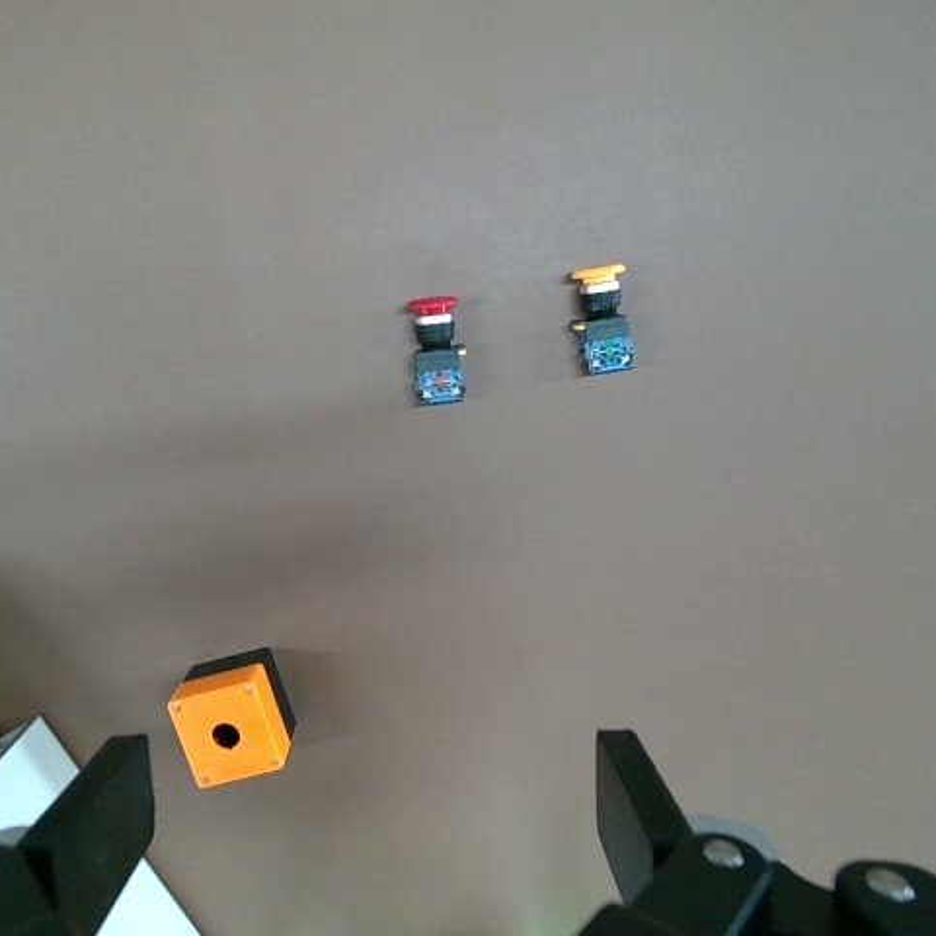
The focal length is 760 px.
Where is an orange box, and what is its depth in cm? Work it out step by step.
Position in the image: (231, 710)
Edge pixels: (214, 661), (251, 774)
Size in pixels = sqrt((251 - 214)^2 + (774 - 661)^2) = 119 px
Real size: about 9.6 cm
Distance from the camera = focal length * real size / size in pixels = 760 * 9.6 / 119 = 61.3 cm
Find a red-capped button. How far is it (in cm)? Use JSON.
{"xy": [439, 303], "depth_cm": 55.1}
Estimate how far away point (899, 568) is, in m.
0.614
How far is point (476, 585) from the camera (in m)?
0.621
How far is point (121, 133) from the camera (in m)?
0.550
